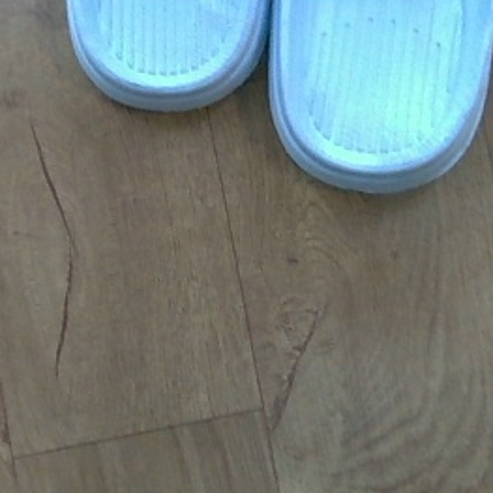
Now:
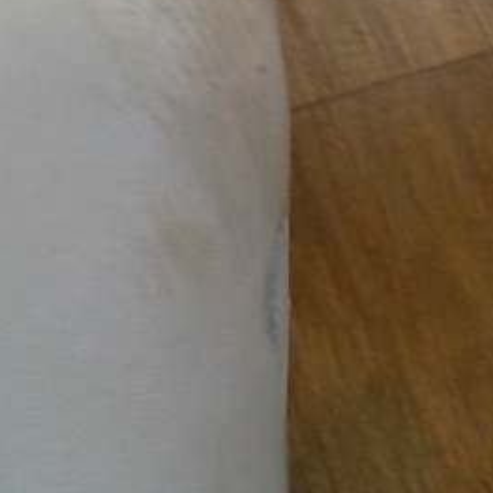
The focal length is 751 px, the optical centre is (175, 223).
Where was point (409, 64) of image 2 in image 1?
out of view
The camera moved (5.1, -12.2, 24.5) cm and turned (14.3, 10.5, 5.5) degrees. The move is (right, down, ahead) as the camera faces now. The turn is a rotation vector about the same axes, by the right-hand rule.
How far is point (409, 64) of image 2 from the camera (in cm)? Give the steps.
Match in image 1: out of view, so can't triangulate
Depth by eye ~ 13.7 cm
